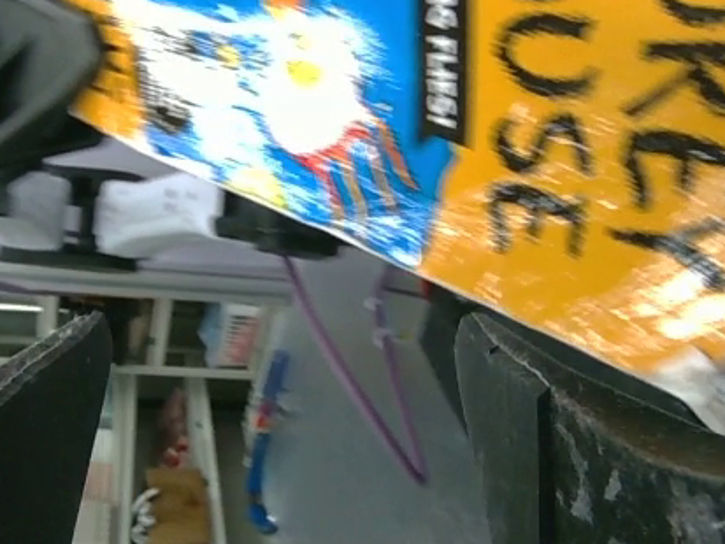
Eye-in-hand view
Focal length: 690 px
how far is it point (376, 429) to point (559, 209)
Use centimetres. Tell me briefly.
46.7 cm or so.

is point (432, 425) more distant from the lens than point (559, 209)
Yes.

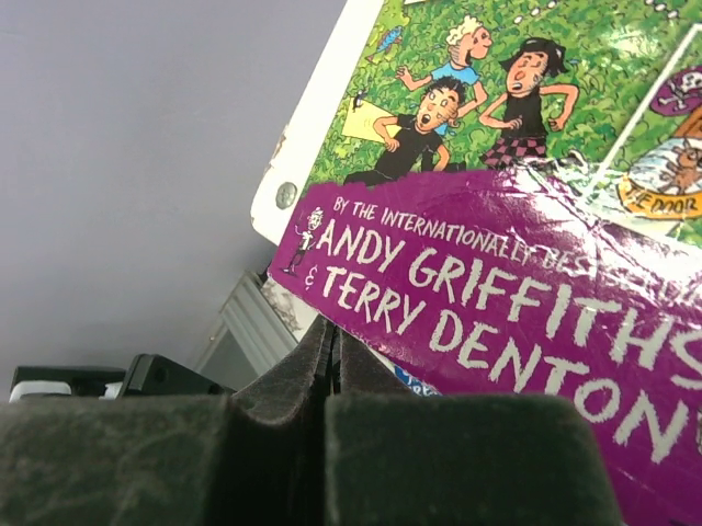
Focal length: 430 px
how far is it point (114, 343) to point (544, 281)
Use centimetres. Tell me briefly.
71.6 cm or so.

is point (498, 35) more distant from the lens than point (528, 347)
Yes.

